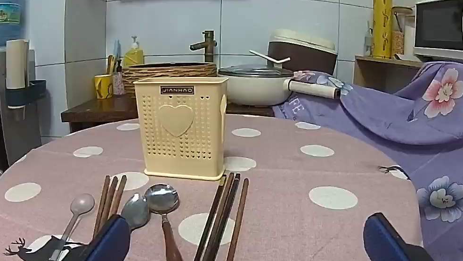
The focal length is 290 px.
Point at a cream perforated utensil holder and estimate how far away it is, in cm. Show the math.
Location: (181, 113)
Edge pixels: (140, 127), (224, 129)
Apparent span = sqrt((224 - 140)^2 + (129 - 127)^2) = 84 px
True span: about 13.5 cm
Depth = focal length * true span / apparent span = 290 * 13.5 / 84 = 46.6 cm
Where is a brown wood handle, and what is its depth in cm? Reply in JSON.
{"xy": [173, 255], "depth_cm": 26.8}
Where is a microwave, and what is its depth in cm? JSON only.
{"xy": [453, 23], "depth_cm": 76.4}
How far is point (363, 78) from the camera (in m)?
1.422
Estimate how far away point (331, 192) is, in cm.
41.6
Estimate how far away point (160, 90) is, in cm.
42.1
